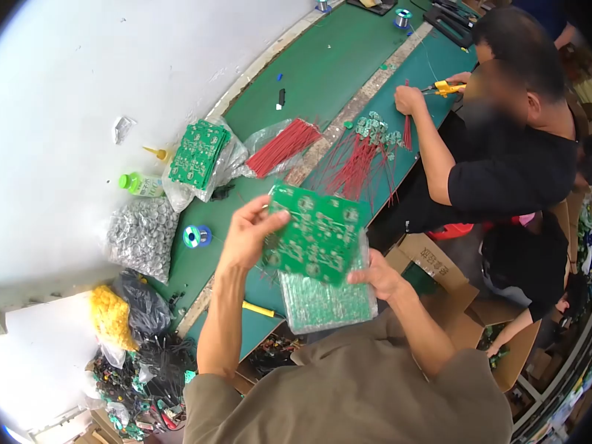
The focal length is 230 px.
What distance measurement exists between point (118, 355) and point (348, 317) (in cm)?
101.1

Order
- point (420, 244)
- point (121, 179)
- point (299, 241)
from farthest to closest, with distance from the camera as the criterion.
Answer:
point (420, 244), point (121, 179), point (299, 241)

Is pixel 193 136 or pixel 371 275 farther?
pixel 193 136

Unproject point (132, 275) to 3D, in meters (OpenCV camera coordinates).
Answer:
(-0.615, 0.201, 0.677)

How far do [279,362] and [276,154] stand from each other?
3.600 feet

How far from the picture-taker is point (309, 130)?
1.886 feet

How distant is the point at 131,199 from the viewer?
0.57 metres

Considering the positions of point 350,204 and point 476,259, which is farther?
point 476,259

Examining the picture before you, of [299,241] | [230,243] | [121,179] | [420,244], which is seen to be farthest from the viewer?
[420,244]

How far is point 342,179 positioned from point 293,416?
1.708ft

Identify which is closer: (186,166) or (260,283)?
(186,166)

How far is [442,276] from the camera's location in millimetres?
1012

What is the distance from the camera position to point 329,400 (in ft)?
0.73

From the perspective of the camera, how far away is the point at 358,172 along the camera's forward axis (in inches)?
22.14

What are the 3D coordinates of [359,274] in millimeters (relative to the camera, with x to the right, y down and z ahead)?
(99, 81, 339)

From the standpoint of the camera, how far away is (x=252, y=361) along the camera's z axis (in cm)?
111.1

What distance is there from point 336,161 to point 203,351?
1.722 ft

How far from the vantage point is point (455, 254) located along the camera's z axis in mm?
1176

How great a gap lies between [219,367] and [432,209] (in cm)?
68.0

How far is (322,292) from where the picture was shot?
0.38 m

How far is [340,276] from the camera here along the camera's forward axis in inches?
14.49

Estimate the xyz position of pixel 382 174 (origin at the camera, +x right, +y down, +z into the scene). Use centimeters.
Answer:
(22.5, -12.4, 55.0)

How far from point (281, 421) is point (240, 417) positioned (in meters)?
0.06
